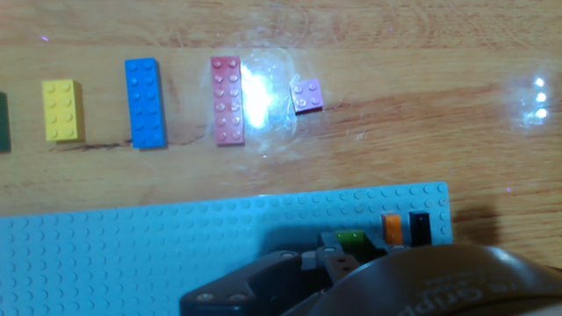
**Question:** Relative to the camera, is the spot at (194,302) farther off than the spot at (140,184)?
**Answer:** no

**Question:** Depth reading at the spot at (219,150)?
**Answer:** Estimated at 8.9 in.

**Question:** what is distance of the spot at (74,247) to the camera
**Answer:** Its depth is about 8.5 in.

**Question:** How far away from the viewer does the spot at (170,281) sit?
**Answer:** 8.6 in or so.

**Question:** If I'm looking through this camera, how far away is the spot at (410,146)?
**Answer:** Depth: 9.1 in.

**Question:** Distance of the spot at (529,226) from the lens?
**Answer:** The spot at (529,226) sits about 9.2 in away.

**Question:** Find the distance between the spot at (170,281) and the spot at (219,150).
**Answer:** Just about 3.0 in.

